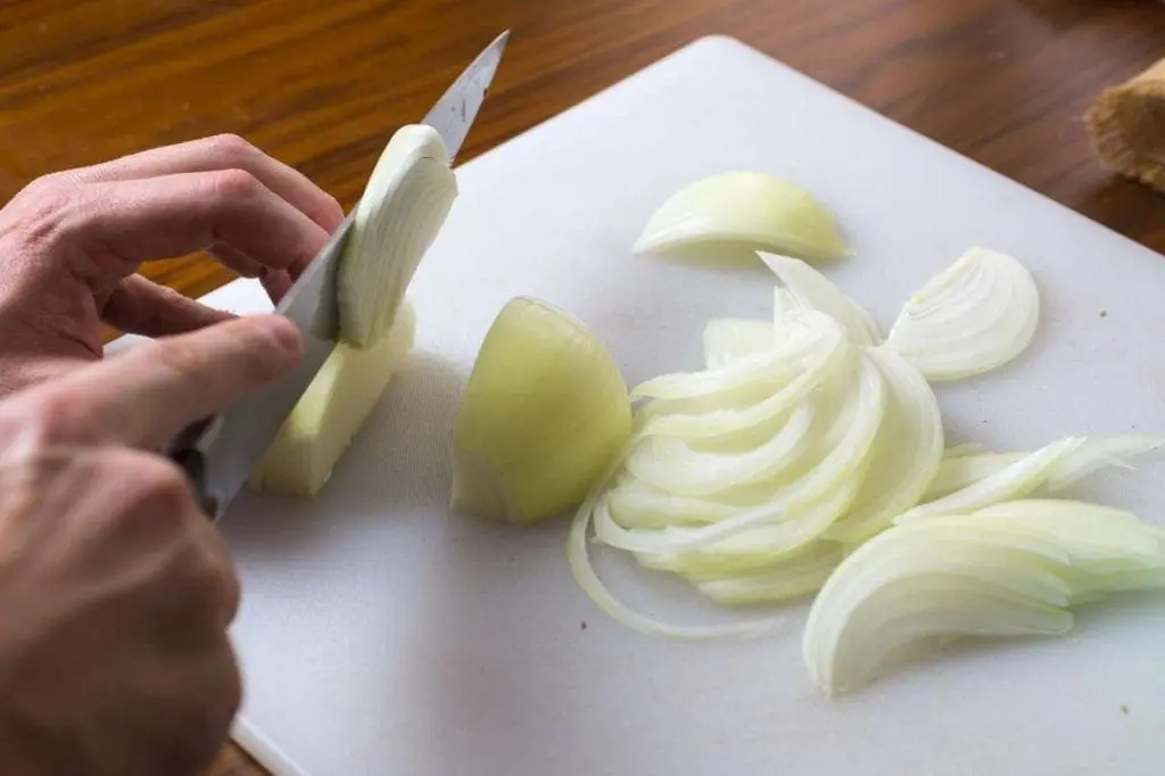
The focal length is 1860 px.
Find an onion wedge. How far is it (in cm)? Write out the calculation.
Position in the image: (742, 216)
Opposite edges: (651, 214), (835, 224)
Size in pixels = sqrt((835 - 651)**2 + (224 - 214)**2) = 184 px
Physical size ~ 6.3 cm
Distance = focal length * physical size / size in pixels = 1860 * 6.3 / 184 = 63.7 cm
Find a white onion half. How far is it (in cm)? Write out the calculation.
Position in the image: (393, 232)
Opposite edges: (350, 344), (430, 128)
Size in pixels = sqrt((430 - 350)**2 + (344 - 128)**2) = 230 px
Physical size ~ 6.8 cm
Distance = focal length * physical size / size in pixels = 1860 * 6.8 / 230 = 55.0 cm
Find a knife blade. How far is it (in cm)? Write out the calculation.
Position in the image: (316, 321)
Opposite edges: (197, 495), (504, 34)
Size in pixels = sqrt((504 - 197)**2 + (495 - 34)**2) = 554 px
Physical size ~ 15.4 cm
Distance = focal length * physical size / size in pixels = 1860 * 15.4 / 554 = 51.7 cm
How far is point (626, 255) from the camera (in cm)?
64.2
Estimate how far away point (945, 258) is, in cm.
63.5
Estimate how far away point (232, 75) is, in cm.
75.6
